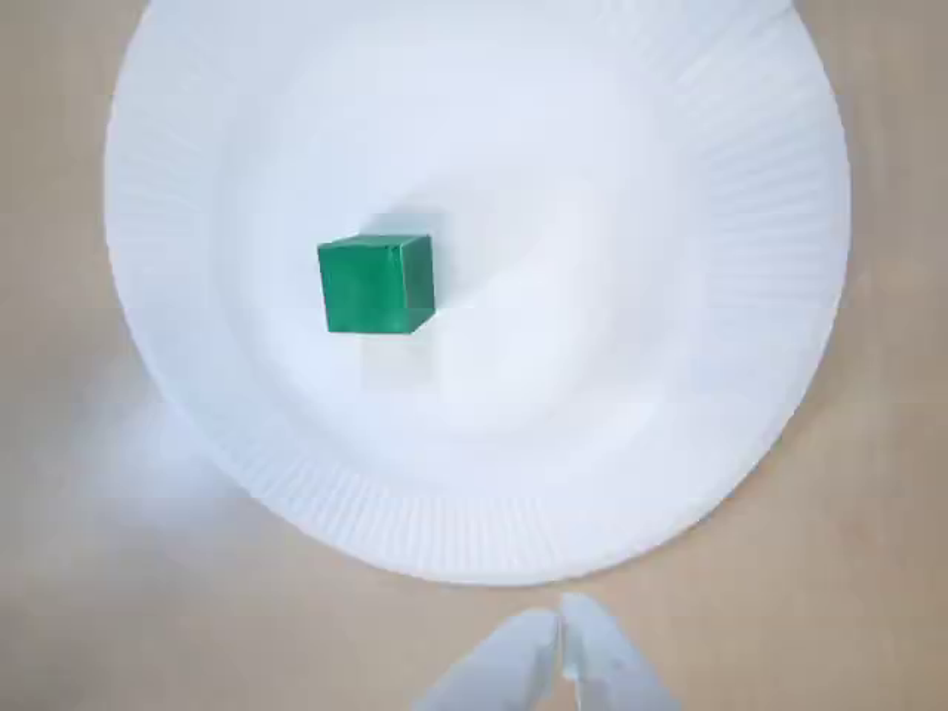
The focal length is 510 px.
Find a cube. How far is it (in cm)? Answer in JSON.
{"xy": [378, 283], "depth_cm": 12.2}
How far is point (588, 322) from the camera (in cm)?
13.7
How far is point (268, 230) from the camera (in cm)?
14.7
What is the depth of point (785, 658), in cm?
15.9
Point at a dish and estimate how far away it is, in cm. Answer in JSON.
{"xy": [739, 445], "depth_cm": 13.1}
